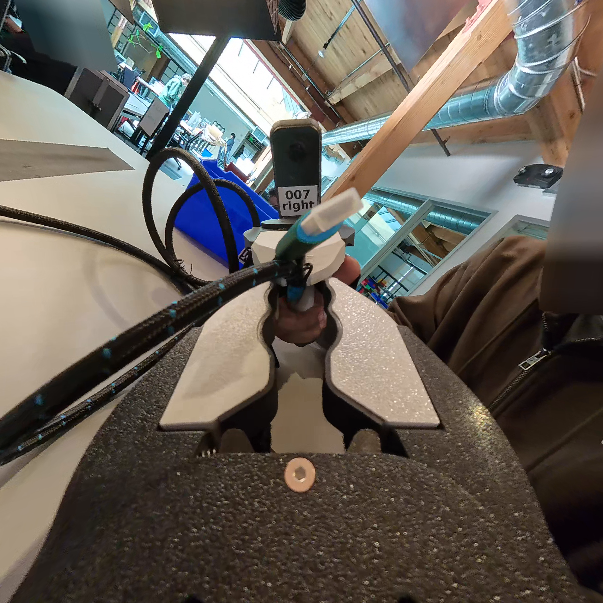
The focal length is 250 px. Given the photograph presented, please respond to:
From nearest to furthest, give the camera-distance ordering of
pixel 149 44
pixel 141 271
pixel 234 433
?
1. pixel 234 433
2. pixel 141 271
3. pixel 149 44

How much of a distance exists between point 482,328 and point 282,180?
12.99 inches

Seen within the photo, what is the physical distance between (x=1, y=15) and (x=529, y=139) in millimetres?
3527

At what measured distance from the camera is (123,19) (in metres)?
4.132

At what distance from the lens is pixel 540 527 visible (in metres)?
0.046

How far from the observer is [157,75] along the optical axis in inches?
170.79

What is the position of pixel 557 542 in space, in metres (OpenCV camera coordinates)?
(0.234, 0.221, 0.233)

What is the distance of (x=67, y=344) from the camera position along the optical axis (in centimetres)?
14.6

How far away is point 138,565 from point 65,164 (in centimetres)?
40.9

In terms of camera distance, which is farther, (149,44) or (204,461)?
(149,44)

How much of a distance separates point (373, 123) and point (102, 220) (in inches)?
153.74

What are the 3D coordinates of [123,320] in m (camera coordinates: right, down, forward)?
(-0.131, 0.014, 0.186)

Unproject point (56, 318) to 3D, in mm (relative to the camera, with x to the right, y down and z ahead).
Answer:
(-148, 10, 154)

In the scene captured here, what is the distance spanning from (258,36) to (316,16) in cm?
502.5

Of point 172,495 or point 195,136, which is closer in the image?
point 172,495

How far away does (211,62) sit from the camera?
3.795 ft

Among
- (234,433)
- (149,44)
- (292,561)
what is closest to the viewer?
(292,561)

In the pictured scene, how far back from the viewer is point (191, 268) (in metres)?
0.320

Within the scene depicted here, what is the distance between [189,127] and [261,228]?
235.21 inches

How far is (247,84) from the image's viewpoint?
499.9 cm

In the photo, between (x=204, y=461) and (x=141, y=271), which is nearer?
(x=204, y=461)

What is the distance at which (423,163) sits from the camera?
11.996 ft

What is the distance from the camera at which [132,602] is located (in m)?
0.036
